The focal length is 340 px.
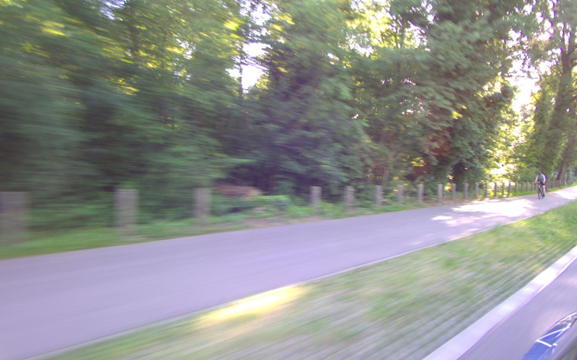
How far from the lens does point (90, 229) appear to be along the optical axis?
6714 millimetres

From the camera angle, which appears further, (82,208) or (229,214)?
(229,214)

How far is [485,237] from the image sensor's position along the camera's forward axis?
7821 mm

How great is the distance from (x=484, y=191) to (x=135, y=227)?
2280 centimetres

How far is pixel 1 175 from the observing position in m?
6.47

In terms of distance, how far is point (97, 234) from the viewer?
20.1 feet

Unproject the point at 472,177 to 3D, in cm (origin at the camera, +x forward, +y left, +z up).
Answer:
(2125, -1129, 14)

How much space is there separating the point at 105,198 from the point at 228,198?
135 inches

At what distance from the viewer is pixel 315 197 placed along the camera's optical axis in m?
12.1

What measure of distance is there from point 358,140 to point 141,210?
841 centimetres

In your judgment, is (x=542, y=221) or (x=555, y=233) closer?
(x=555, y=233)

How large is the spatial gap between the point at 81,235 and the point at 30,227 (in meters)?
1.04

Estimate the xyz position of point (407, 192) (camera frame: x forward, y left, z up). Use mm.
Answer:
(15563, -5377, -546)

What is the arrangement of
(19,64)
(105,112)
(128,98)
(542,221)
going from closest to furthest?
(19,64), (105,112), (128,98), (542,221)

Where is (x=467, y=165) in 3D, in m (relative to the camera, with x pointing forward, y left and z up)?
(20.54, -10.59, 0.81)

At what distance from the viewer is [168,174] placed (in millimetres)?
7400

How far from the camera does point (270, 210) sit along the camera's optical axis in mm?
9170

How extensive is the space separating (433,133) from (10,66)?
15.2 metres

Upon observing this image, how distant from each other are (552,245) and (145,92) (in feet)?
35.5

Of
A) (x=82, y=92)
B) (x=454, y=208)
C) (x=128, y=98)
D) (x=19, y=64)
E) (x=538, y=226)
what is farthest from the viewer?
(x=454, y=208)

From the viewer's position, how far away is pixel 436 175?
59.9ft

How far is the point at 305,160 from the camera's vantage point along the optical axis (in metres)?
11.4

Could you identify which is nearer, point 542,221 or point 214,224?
point 214,224
